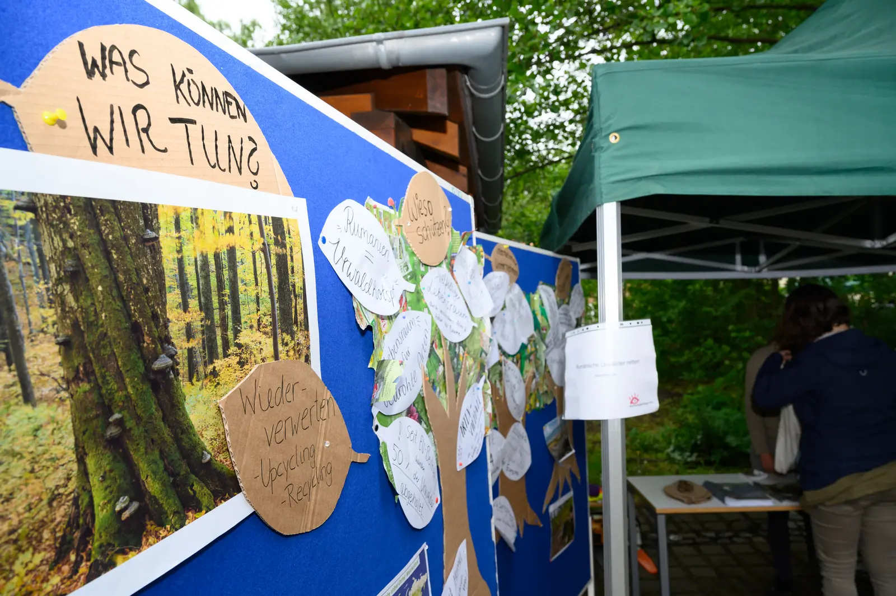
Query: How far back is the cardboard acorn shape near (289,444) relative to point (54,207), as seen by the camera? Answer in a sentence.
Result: From the viewpoint, the cardboard acorn shape near (289,444) is farther than point (54,207) by approximately 8.7 in.
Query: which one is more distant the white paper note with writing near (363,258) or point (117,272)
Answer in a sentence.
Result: Between the white paper note with writing near (363,258) and point (117,272), the greater distance from the camera belongs to the white paper note with writing near (363,258).
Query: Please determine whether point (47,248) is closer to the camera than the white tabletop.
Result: Yes
